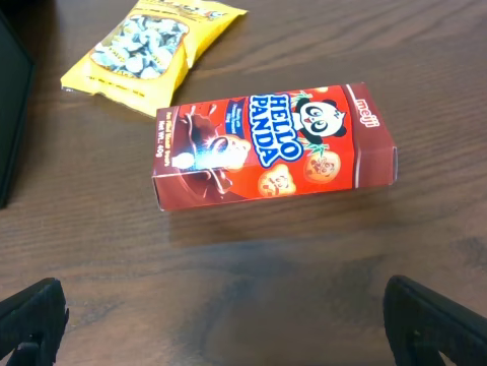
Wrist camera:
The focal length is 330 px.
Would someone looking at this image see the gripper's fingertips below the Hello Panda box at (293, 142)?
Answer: Yes.
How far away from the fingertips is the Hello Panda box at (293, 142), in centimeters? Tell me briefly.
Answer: 12.0 cm, roughly.
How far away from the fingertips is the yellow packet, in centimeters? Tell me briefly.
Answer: 23.7 cm, roughly.
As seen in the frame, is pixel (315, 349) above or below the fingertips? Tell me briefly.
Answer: Pixel (315, 349) appears below the fingertips in the frame.
